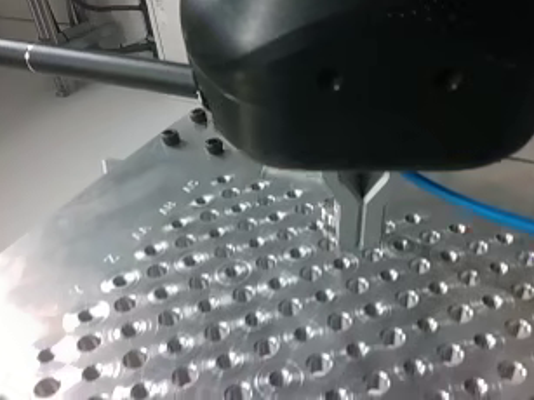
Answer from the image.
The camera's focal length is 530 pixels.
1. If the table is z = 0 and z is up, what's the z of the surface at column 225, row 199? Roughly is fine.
0 in
